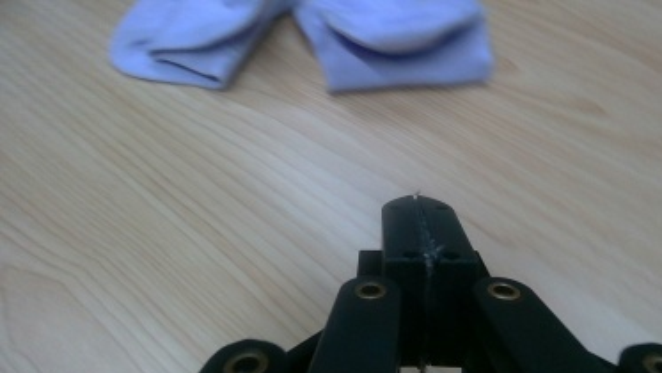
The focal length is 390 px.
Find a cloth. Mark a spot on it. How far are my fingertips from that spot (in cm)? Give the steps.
Where the fingertips would meet: at (406, 235), depth ~ 11.2 cm
Cloth: at (183, 39), depth ~ 19.6 cm
Ahead = object depth - fingertip depth = 19.6 - 11.2 = 8.4 cm
Right of the fingertips ~ -10.7 cm
Down from the fingertips ~ -9.5 cm
Straight-line distance = sqrt(ahead**2 + right**2 + down**2) = sqrt(8.4**2 + (-10.7)**2 + (-9.5)**2) = 16.6 cm
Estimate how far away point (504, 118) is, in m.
0.19
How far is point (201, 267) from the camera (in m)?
0.15
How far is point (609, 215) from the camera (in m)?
0.16
